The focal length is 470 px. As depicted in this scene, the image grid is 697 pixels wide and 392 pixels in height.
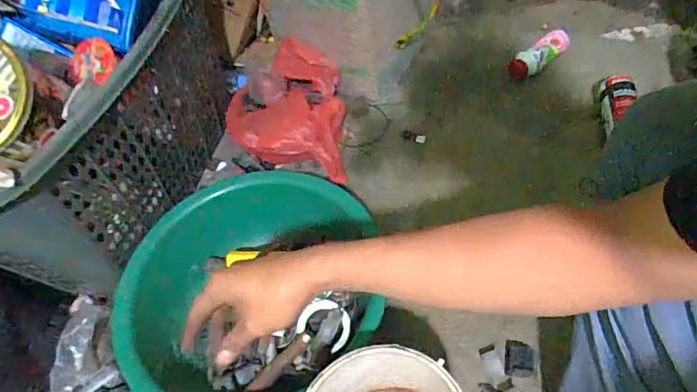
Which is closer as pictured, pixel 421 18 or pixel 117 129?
pixel 117 129

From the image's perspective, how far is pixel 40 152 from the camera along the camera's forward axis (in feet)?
1.778

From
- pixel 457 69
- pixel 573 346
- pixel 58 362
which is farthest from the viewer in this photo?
pixel 457 69

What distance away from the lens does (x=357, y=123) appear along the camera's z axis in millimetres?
912

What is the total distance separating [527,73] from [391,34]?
28.7cm

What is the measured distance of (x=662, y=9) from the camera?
0.940m

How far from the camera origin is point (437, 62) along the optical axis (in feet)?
3.044

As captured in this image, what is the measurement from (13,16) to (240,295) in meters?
0.477

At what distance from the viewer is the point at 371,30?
0.821m

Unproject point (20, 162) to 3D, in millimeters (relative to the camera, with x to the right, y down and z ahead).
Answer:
(-339, -36, 527)

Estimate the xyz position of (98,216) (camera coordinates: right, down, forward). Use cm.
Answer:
(-32.5, 2.7, 65.1)

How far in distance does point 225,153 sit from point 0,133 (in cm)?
41.8

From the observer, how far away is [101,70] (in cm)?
61.5

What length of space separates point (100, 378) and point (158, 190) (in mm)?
276

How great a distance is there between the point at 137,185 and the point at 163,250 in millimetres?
106

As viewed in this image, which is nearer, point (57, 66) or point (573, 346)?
point (573, 346)

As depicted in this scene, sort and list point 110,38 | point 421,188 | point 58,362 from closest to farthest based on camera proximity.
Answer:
point 110,38, point 58,362, point 421,188

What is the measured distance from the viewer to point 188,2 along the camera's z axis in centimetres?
90.0

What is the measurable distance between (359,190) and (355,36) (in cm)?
26.9

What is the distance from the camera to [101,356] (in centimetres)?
74.6

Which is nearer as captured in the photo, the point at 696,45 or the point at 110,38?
the point at 110,38

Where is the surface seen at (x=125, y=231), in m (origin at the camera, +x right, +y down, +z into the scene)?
(-0.316, 0.051, 0.708)

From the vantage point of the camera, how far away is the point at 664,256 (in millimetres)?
289
